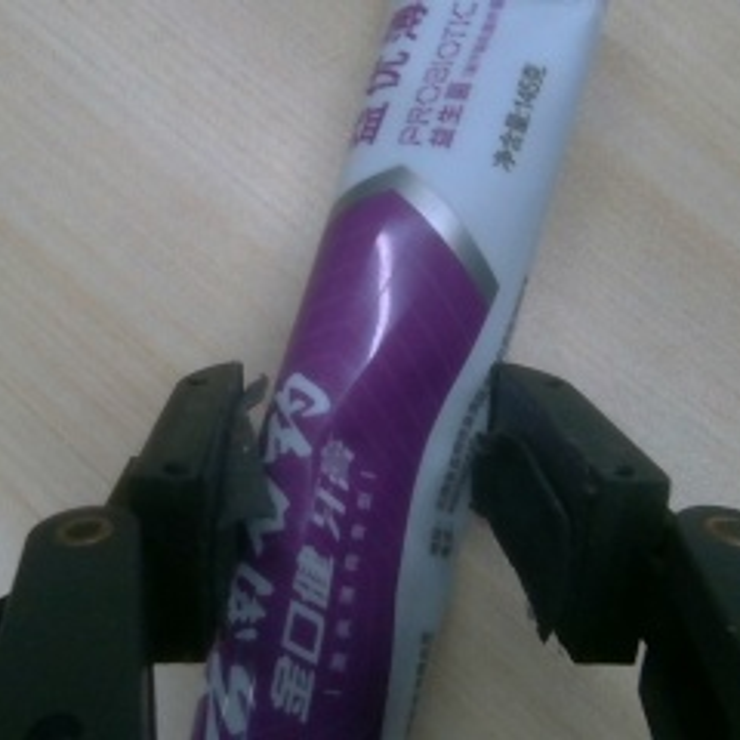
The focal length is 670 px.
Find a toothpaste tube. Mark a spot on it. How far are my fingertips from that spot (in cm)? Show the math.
Where the fingertips would meet: at (357, 408), depth ≈ 11.2 cm
Toothpaste tube: at (316, 664), depth ≈ 8.4 cm
Ahead = object depth - fingertip depth = 8.4 - 11.2 = -2.8 cm
Right of the fingertips ≈ -0.7 cm
Down from the fingertips ≈ 3.1 cm
Distance = sqrt(ahead^2 + right^2 + down^2) = sqrt((-2.8)^2 + (-0.7)^2 + 3.1^2) = 4.2 cm
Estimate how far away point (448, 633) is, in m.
0.119
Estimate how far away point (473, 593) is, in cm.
11.9
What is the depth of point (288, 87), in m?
0.128
